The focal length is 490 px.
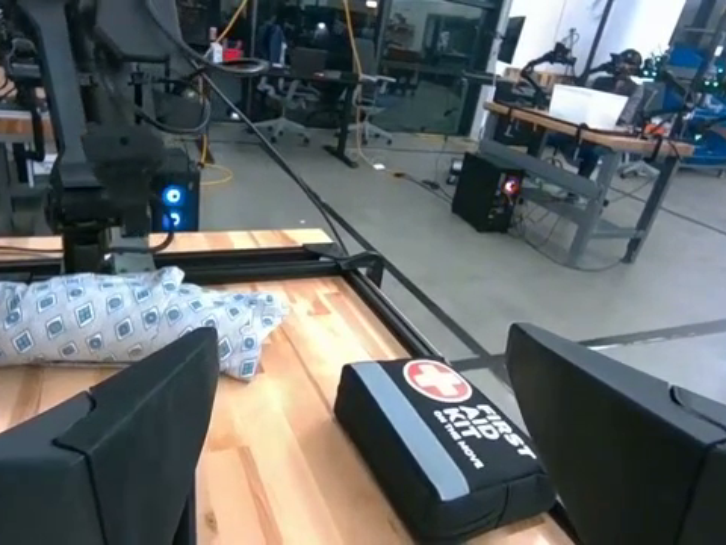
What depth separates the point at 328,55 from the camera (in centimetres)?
470.5

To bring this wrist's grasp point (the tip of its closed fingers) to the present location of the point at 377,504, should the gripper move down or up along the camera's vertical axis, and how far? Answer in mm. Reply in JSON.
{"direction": "down", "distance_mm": 177}

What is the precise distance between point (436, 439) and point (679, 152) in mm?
3317

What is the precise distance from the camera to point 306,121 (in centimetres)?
547.3

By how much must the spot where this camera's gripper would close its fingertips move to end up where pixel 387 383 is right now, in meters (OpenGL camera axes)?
(0.019, -0.085, -0.350)

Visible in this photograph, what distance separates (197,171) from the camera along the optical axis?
2263 millimetres

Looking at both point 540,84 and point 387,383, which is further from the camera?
point 540,84

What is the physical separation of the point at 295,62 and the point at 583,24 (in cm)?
240.3

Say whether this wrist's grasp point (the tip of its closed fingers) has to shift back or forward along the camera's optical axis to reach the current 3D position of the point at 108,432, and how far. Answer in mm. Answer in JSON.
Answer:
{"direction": "back", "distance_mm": 48}

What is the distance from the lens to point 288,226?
3.187 m

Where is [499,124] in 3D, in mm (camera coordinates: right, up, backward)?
(995, 1080, -3664)

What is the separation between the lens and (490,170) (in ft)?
11.660

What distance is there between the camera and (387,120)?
18.968 ft

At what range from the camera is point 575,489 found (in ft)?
0.286

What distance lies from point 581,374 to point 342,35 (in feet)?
16.957

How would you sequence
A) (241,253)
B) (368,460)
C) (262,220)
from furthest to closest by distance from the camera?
(262,220)
(241,253)
(368,460)

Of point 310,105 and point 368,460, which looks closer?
point 368,460

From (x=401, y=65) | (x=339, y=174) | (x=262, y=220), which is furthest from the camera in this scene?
(x=401, y=65)

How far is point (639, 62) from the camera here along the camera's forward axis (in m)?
3.276

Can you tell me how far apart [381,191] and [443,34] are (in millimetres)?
2226

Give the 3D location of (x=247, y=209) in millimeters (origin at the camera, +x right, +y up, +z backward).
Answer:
(-802, 434, -3358)

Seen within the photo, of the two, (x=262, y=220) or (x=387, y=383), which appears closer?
(x=387, y=383)

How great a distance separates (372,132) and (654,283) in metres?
3.406

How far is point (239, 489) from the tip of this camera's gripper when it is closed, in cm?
35.2

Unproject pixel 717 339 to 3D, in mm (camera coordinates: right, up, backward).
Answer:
(1950, -371, -2827)

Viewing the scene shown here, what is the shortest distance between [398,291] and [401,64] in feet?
11.563

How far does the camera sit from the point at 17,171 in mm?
2529
